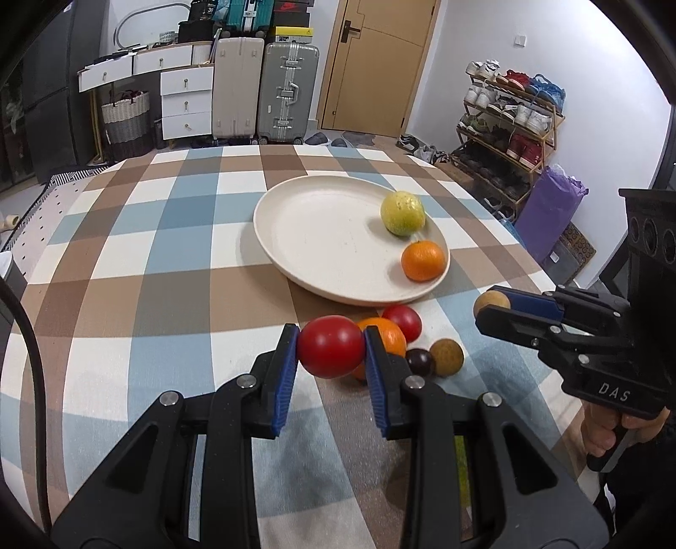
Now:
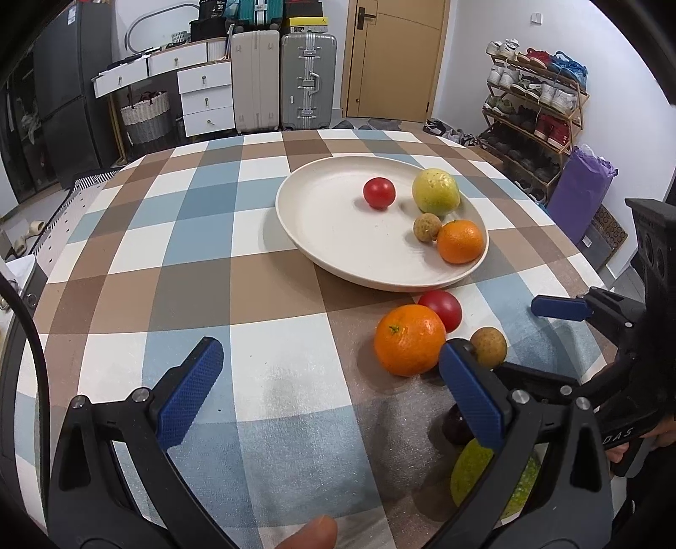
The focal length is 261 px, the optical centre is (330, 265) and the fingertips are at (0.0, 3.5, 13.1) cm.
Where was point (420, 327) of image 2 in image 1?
[383, 337]
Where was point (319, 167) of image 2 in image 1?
[295, 184]
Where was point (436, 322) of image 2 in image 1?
[397, 333]
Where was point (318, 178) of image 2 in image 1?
[293, 195]
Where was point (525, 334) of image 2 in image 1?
[483, 345]
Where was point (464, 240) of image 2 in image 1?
[427, 260]
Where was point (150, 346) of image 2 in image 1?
[134, 351]
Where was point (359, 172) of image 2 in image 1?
[332, 191]
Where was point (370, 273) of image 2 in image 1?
[339, 287]
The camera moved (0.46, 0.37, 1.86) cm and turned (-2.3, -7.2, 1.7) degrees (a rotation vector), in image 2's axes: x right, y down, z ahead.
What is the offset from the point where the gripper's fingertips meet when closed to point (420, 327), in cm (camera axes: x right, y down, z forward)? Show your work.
Same point in image 1: (383, 337)
Lens distortion: small
Without the rotation = (383, 337) rotated by (2.3, 7.2, -1.7) degrees = (420, 326)
Shift in y = 326 - 327 = -1 px, too small to triangulate
Estimated depth: about 13.1 cm
Right of the camera: about 4.8 cm
Down from the camera: about 3.3 cm
From the fingertips = (right, down, depth) - fingertips = (4.8, 3.3, 13.1) - (0.0, 3.5, 13.1) = (4.8, -0.2, 0.0) cm
Is that point where the fingertips would close? maybe
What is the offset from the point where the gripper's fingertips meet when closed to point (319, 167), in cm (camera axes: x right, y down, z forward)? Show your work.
Same point in image 1: (295, 184)
Lens distortion: small
Without the rotation = (295, 184) rotated by (2.3, 7.2, -1.7) degrees = (325, 174)
Shift in y = 174 - 167 = 7 px, too small to triangulate
Estimated depth: about 27.7 cm
Right of the camera: about -1.3 cm
Down from the camera: about -11.0 cm
From the fingertips = (right, down, depth) - fingertips = (-1.3, -11.0, 27.7) - (0.0, 3.5, 13.1) = (-1.3, -14.5, 14.6) cm
Is that point where the fingertips would close? no
